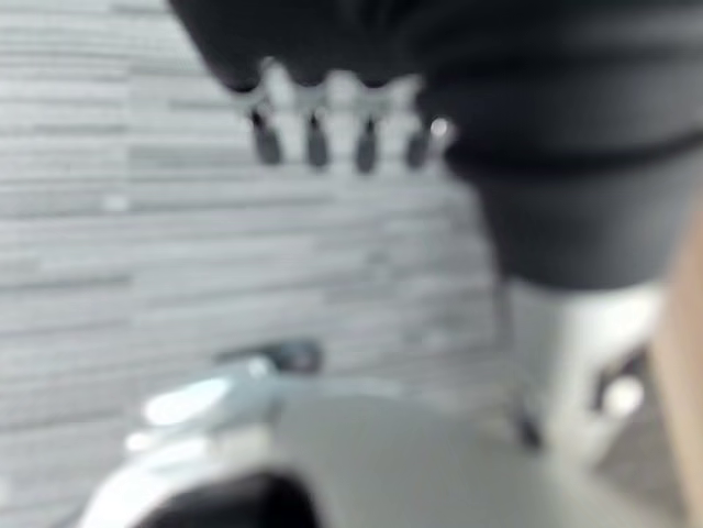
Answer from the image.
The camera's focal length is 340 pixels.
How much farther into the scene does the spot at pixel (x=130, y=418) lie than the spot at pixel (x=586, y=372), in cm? 32.8 centimetres
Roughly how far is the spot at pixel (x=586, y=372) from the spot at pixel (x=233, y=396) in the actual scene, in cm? 23.1 centimetres
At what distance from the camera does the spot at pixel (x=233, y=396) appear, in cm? 26.4 centimetres
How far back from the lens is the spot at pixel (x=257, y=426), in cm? 20.0 centimetres
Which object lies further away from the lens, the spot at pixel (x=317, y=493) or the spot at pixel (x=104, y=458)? The spot at pixel (x=104, y=458)
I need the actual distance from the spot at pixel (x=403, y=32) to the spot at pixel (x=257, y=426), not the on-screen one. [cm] 19.7 centimetres
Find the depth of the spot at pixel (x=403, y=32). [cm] 8.1 centimetres
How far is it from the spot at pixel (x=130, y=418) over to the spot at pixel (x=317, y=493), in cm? 44.1 centimetres
